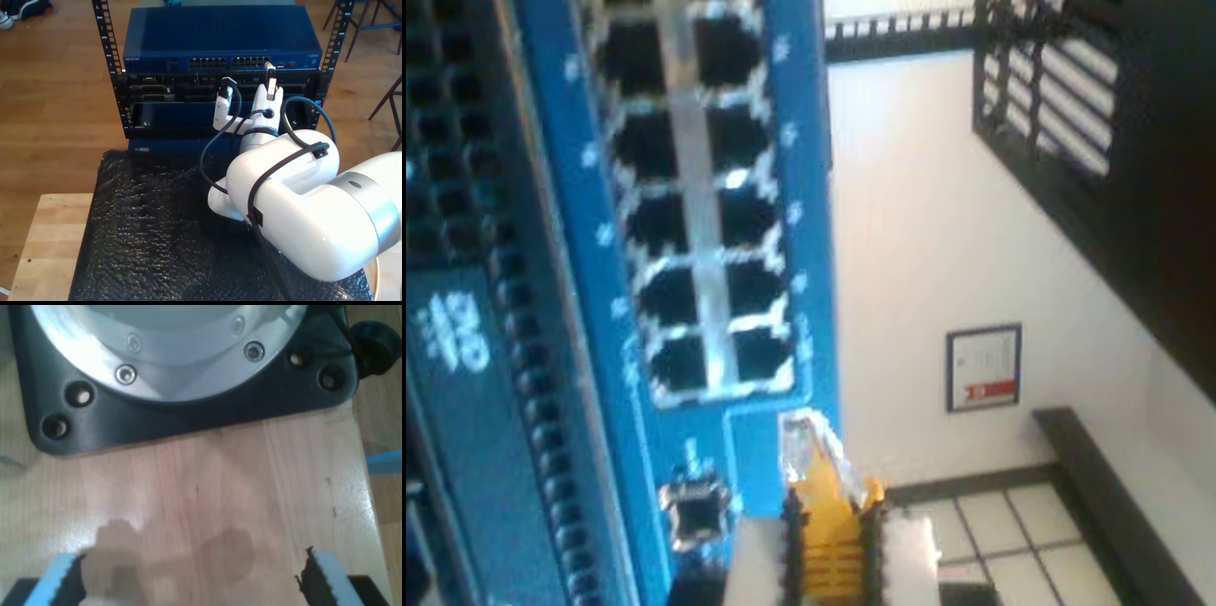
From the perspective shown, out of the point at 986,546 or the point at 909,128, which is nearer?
the point at 909,128

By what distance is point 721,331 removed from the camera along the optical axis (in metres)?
0.18

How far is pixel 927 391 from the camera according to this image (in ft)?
9.26

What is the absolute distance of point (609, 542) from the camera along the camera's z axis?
0.19 meters

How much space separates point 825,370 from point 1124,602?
2591 millimetres

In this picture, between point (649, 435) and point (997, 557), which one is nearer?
point (649, 435)

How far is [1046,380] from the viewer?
283.6 cm

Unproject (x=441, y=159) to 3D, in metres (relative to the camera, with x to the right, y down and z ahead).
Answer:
(-0.052, -0.021, 0.148)

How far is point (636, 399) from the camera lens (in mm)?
186

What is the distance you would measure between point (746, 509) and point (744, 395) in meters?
0.03

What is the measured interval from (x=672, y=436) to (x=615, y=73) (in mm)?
69

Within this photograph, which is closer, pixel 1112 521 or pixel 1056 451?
pixel 1112 521

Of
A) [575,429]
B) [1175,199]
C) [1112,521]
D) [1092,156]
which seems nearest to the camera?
[575,429]

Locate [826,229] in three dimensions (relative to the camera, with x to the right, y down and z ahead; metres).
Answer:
(0.003, -0.013, 0.177)

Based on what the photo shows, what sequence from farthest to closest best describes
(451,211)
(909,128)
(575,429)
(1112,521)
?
1. (1112,521)
2. (909,128)
3. (575,429)
4. (451,211)

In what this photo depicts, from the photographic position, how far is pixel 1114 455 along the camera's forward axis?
9.646 feet

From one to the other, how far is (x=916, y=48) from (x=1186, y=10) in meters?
0.52

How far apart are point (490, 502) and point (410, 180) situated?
2.33 inches

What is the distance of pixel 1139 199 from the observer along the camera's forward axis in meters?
0.40

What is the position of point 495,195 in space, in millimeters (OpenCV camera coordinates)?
(-46, -16, 153)

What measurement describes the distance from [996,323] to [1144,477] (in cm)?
62.5

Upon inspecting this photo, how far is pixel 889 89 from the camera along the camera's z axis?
2.43m

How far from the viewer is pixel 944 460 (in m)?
2.93
